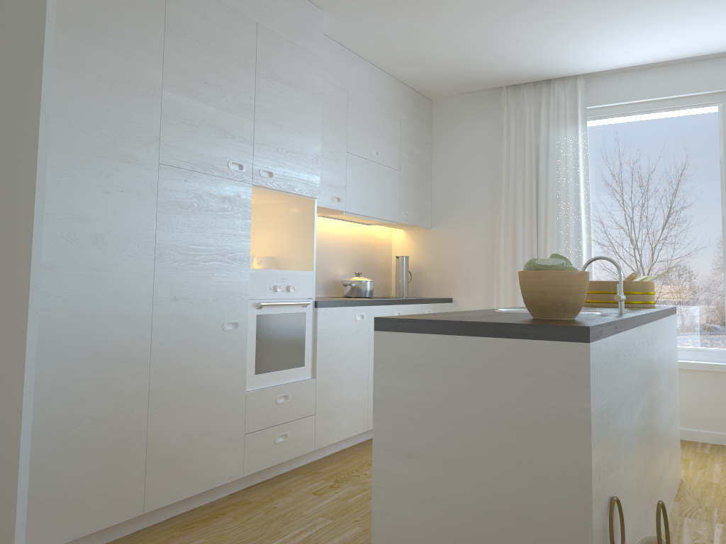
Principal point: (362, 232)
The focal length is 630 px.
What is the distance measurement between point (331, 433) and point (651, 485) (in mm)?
1869

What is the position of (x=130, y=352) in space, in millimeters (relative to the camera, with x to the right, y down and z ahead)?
(-937, 483, 2525)

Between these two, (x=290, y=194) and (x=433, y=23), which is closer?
(x=290, y=194)

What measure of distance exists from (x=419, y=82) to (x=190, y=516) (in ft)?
11.9

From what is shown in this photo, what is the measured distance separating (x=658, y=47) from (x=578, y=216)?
1.31 metres

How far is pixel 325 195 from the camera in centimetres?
411

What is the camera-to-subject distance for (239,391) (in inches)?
121

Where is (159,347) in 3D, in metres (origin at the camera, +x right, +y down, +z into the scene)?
(-0.86, 0.49, 2.65)

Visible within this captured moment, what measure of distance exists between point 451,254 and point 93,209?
351cm

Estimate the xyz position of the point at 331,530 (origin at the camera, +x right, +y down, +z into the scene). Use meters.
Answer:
(-0.13, 1.27, 2.67)

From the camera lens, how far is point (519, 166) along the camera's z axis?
5.09 metres

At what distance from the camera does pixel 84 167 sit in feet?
7.79

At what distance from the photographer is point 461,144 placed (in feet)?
17.8

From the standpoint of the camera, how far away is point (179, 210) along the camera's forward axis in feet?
9.10

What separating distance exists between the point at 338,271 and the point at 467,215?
4.10 ft

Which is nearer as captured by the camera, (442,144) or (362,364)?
(362,364)

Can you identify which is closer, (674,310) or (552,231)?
(674,310)

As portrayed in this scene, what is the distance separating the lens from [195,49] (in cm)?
289

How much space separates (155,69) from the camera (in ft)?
8.80

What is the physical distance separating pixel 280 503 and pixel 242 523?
0.29 m

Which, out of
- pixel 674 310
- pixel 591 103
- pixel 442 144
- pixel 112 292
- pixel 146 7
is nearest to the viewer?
pixel 112 292

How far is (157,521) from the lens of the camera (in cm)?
273

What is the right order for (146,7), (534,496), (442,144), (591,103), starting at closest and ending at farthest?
(534,496), (146,7), (591,103), (442,144)
